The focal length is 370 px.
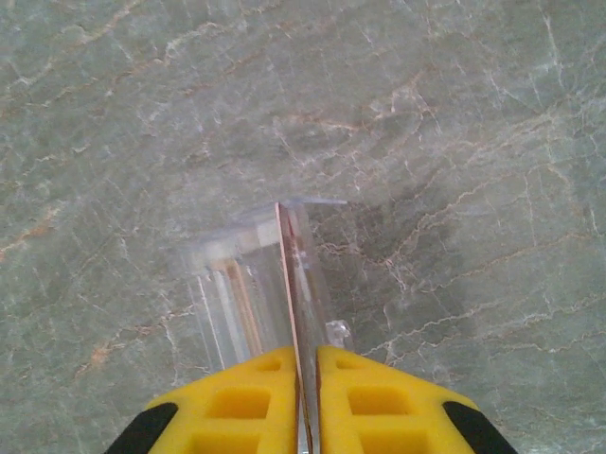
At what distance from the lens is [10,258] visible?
0.266 metres

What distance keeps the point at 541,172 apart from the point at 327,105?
0.357 ft

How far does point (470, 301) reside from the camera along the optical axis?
0.182 metres

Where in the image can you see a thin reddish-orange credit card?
(291, 284)

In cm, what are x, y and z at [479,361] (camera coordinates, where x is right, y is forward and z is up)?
(8.6, 18.3, -6.9)

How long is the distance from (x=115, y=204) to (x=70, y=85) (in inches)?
3.36

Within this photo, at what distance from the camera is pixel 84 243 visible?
246 mm

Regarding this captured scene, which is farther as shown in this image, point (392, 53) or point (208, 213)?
point (208, 213)

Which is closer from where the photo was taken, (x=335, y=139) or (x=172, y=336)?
(x=335, y=139)

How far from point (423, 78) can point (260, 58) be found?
89mm

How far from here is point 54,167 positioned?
9.81 inches

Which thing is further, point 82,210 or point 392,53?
point 82,210

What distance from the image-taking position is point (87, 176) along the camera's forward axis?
0.242 metres

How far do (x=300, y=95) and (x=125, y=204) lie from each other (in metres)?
0.131

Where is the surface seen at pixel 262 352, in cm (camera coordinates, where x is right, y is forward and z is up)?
(-2.5, 21.4, -7.4)

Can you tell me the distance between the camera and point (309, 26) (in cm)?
19.6

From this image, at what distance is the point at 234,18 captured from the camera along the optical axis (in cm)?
20.7

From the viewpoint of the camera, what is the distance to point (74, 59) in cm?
23.9

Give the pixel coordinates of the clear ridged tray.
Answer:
(232, 279)
